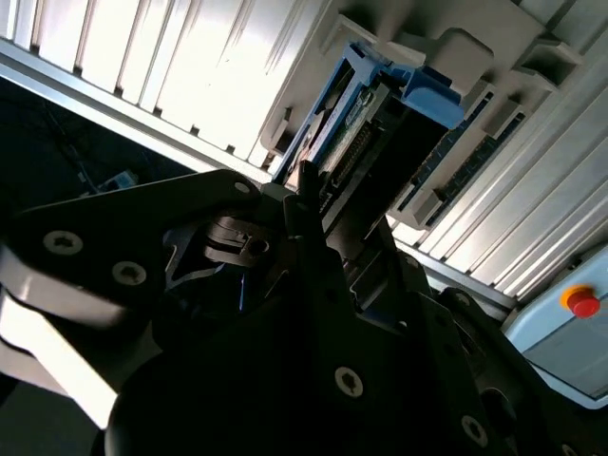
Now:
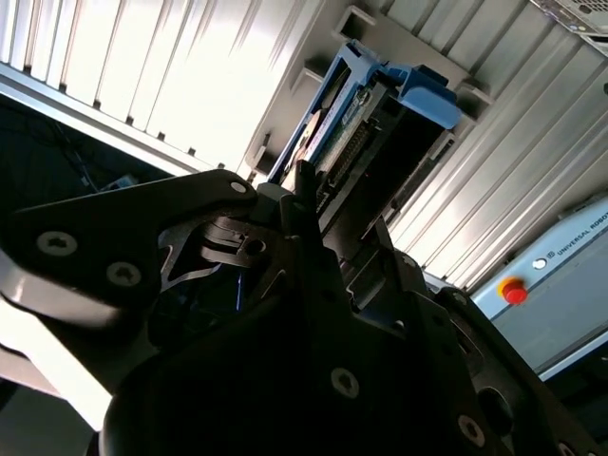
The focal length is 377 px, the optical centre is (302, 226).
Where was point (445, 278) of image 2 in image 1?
[493, 285]
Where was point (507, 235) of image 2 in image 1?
[571, 236]
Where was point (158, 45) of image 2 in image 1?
out of view
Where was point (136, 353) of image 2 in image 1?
on the gripper
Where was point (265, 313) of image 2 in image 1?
on the gripper
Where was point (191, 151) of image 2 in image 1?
[194, 130]
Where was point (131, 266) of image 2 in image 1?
on the gripper
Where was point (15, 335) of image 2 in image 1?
on the gripper
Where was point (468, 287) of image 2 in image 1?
[520, 295]
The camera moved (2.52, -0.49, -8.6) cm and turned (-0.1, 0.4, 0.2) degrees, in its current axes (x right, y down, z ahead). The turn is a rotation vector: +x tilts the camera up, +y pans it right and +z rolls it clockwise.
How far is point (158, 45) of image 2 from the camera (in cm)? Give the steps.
Match in image 1: out of view, so can't triangulate
Depth by eye ≈ 40.4 cm
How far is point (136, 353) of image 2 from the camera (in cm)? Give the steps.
Match in image 1: it moves with the camera, so can't triangulate
Depth by eye ≈ 6.8 cm
